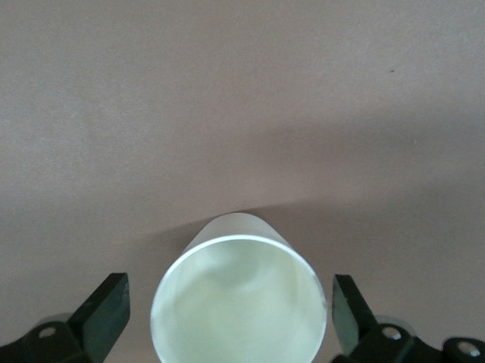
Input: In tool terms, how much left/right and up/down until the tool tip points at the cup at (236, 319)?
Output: Right by 1 mm, down by 34 mm.
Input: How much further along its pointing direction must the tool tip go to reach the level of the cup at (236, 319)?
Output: 37 mm.
